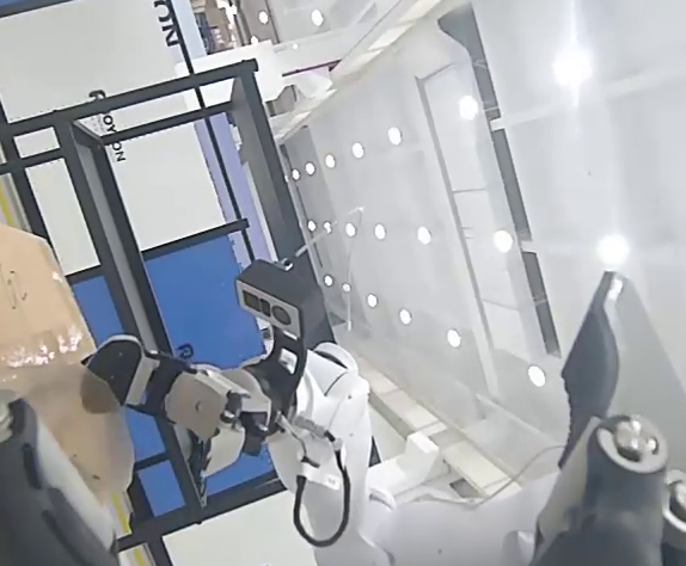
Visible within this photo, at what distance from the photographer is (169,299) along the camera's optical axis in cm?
307.2

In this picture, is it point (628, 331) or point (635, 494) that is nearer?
point (635, 494)

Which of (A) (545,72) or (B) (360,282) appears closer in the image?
(A) (545,72)

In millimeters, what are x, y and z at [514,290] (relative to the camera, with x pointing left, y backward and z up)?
(-1726, -5832, -76)

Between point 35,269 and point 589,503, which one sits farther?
point 35,269

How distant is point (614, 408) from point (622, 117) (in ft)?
17.260

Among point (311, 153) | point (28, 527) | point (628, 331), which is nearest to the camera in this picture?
point (28, 527)

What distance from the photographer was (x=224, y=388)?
1.393 ft

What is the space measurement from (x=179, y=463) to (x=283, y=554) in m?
2.534

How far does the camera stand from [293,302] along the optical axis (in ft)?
1.358

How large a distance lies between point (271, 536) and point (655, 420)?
3.517 metres

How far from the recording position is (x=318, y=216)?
24.194 ft

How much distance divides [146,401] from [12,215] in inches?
116.91

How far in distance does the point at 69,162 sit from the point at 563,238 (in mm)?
5109

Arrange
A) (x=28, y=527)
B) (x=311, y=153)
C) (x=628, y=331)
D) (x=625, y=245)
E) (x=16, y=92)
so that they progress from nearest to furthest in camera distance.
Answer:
(x=28, y=527), (x=628, y=331), (x=16, y=92), (x=625, y=245), (x=311, y=153)

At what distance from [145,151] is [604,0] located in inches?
151.03

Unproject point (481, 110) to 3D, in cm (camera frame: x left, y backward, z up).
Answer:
(-136.7, -562.7, 170.9)

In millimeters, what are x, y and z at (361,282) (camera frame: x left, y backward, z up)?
(-234, -7381, 10)

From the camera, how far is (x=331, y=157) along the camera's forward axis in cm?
723.0

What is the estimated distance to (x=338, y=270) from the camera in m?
7.491

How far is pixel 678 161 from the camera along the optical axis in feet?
14.536

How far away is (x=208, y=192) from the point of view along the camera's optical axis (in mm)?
3082

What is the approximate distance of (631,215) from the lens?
483.2cm
